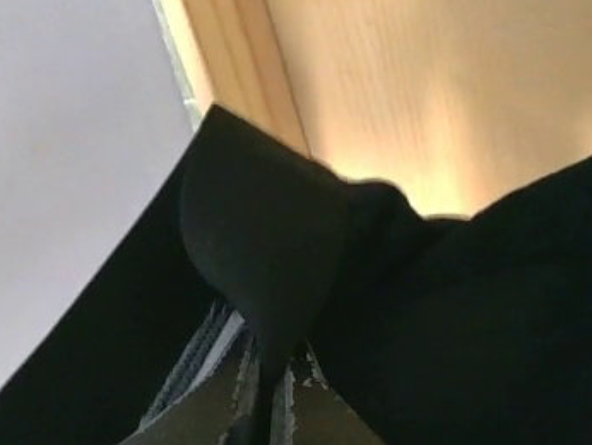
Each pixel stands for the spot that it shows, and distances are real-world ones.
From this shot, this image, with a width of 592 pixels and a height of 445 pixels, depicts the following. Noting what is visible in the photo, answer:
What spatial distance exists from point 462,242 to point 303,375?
0.310ft

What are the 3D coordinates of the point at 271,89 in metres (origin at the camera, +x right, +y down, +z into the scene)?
(-0.012, -0.065, 0.335)

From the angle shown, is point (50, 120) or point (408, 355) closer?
point (408, 355)

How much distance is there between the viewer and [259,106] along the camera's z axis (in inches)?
13.03

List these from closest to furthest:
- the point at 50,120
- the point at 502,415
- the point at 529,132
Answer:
the point at 502,415 → the point at 529,132 → the point at 50,120

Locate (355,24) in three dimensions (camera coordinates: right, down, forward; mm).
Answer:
(26, -85, 294)

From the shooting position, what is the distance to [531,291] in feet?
0.604

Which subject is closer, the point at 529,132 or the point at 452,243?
the point at 452,243

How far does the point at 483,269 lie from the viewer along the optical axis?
0.188 metres

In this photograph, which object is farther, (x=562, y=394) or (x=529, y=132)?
(x=529, y=132)

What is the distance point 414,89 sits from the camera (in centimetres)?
28.9

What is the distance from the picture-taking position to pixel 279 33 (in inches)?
12.97

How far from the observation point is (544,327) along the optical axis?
17.9cm

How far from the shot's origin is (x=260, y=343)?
0.126 meters

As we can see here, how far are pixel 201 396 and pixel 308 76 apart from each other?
25.0 centimetres

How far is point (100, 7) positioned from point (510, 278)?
294mm

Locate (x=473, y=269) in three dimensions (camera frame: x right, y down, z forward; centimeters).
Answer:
(5.0, 1.3, 18.7)

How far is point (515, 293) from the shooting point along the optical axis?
0.603ft

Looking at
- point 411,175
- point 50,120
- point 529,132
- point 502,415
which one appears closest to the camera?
point 502,415

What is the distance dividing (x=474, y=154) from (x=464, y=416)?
0.146 metres

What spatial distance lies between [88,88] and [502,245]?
0.920ft

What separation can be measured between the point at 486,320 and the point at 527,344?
0.012 m

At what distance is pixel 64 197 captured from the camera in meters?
0.394
